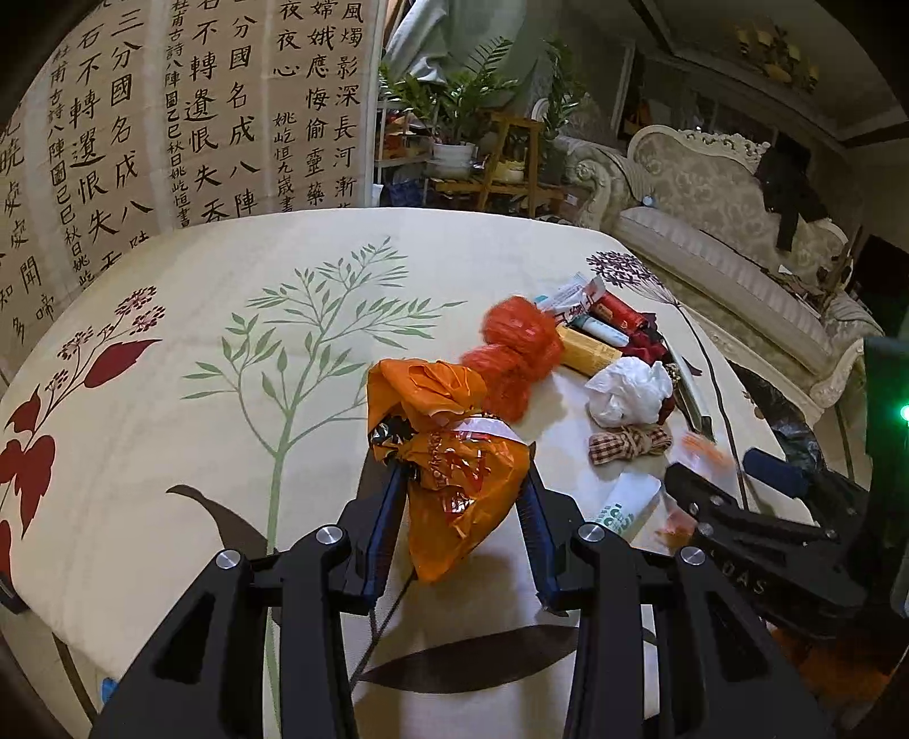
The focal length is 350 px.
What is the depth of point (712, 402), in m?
0.22
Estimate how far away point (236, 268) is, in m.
0.28
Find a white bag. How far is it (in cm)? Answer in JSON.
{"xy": [629, 391], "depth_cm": 16.9}
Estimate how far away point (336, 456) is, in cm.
16.1
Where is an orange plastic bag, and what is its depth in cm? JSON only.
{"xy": [465, 488], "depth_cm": 10.7}
